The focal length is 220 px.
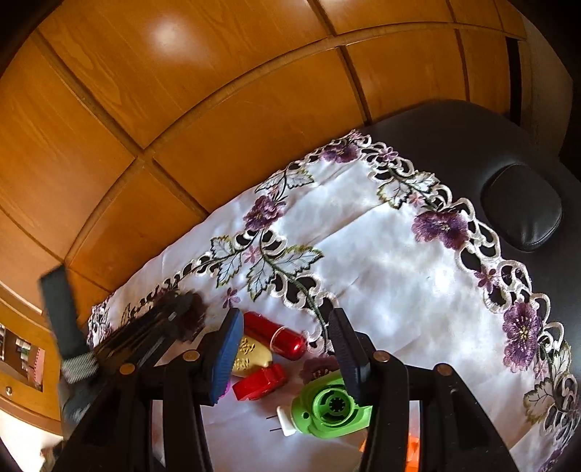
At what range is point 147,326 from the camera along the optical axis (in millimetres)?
165

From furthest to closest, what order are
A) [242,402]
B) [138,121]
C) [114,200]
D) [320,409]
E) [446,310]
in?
[114,200]
[138,121]
[242,402]
[446,310]
[320,409]

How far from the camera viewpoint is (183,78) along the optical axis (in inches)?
9.25

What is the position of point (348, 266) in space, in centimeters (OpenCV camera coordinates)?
(6.2, 1.2, 21.3)

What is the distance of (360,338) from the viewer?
0.09m

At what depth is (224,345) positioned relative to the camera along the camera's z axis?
0.09m

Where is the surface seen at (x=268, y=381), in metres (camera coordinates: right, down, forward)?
(-0.014, 0.104, 0.160)

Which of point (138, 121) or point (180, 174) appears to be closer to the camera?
point (138, 121)

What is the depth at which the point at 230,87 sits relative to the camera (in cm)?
27.1

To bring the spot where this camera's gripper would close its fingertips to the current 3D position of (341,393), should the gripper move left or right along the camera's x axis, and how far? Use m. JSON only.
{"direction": "right", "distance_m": 0.036}

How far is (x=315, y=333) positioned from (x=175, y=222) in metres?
0.36

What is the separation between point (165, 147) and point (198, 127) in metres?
0.07

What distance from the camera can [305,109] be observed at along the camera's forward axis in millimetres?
331

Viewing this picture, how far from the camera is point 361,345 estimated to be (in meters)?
0.09

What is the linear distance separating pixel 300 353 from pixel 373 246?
0.404ft

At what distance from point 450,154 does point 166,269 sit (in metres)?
0.48

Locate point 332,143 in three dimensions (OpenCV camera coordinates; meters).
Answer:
(0.078, -0.183, 0.333)

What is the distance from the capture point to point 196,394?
60mm

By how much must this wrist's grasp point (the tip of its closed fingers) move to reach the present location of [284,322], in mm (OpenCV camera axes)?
(-2, 32, 84)

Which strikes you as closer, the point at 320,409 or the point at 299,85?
the point at 320,409

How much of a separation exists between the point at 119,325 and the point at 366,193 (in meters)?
0.50

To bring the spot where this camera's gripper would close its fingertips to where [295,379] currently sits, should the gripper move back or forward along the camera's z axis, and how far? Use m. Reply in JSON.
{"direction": "forward", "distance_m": 0.048}

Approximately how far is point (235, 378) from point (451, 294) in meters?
0.22

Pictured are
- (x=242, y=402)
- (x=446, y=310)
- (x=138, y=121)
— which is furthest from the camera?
(x=138, y=121)

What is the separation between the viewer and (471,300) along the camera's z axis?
0.454 feet

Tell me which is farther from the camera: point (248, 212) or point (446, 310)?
point (248, 212)

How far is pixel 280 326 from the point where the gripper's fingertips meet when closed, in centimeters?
7.1
